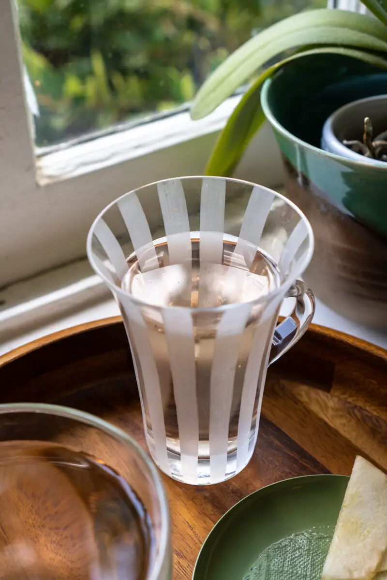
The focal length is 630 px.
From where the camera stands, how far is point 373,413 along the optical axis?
0.42m

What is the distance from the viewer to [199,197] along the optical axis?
38cm

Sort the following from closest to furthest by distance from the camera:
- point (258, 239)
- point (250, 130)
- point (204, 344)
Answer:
point (204, 344) → point (258, 239) → point (250, 130)

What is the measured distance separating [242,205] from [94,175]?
0.66 ft

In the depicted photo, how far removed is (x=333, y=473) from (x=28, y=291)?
0.98 feet

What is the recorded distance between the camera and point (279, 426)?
0.42m

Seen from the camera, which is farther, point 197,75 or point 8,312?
point 197,75

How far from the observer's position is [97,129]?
563mm

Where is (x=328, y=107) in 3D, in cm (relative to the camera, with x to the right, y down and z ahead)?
(11, -15, 51)

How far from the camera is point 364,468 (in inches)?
14.2

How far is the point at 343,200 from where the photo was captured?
0.40m

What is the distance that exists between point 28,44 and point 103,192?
13 cm

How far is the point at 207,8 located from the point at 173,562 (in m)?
0.47

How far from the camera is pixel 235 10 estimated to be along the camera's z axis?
60 centimetres

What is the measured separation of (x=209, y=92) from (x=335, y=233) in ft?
0.45

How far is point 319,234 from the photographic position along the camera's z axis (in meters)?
0.43

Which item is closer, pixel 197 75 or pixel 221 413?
pixel 221 413

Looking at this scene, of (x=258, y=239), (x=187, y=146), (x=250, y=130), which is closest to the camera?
(x=258, y=239)

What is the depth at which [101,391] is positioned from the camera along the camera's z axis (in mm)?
436

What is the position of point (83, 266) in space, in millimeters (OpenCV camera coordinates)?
(-98, -21, 567)

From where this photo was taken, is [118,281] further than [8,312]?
No

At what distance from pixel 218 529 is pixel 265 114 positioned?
0.27 m

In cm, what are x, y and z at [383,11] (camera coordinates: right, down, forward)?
(13, -19, 44)
